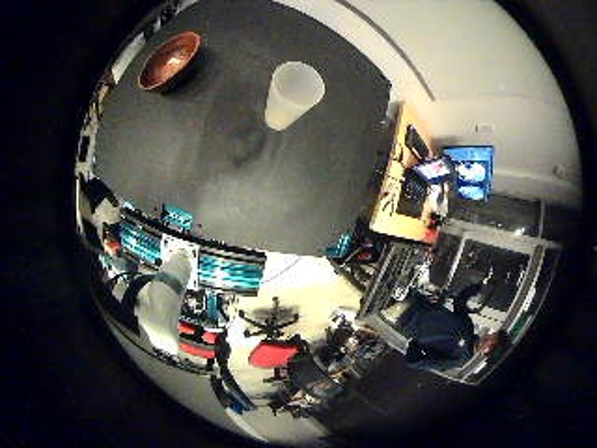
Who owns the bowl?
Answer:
The photo can't tell me that.
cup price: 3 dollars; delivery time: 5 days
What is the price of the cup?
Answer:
The cup's price is 3 dollars.
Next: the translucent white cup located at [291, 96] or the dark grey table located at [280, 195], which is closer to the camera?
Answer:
the translucent white cup
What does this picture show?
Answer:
A fisheye view of a cluttered room shows a dark table with a reddish-brown bowl and a translucent white cup on it, with a chair, a desk and a lit screen beyond.
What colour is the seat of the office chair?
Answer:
The seat of the chair is red.
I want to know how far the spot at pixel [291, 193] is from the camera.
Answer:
15.2 inches
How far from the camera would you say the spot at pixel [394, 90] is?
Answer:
26.4 inches
